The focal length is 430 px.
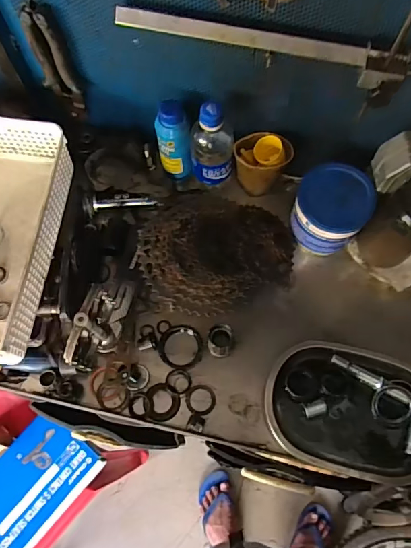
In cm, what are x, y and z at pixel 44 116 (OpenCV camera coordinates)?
(-24.8, -24.3, 65.6)

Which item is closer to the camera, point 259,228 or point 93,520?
point 259,228

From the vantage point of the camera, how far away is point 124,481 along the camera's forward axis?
4.186 ft

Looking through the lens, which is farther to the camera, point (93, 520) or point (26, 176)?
point (93, 520)

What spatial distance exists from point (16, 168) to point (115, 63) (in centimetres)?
22.1

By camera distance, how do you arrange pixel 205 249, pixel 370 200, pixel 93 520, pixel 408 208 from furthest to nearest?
1. pixel 93 520
2. pixel 205 249
3. pixel 370 200
4. pixel 408 208

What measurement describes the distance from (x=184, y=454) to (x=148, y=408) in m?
0.817

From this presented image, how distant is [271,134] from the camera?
598 mm

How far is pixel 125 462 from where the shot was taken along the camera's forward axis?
4.192 feet

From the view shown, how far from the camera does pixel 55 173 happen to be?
0.564 m

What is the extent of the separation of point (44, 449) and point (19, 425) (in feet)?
0.481

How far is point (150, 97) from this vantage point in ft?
1.982

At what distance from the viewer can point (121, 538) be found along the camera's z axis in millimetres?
1246

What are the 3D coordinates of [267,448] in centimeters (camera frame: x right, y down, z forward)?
(7.8, 22.2, 54.0)

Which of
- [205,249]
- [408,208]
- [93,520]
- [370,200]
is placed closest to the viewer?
[408,208]

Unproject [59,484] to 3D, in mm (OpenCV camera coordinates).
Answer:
(-296, 427, 864)

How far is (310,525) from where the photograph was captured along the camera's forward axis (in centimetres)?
118.7

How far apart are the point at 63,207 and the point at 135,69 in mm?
213

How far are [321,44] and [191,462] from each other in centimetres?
117.6

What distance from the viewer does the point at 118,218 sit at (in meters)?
0.666

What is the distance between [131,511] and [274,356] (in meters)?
0.942

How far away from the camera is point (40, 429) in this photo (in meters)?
0.905

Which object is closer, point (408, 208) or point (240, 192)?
point (408, 208)
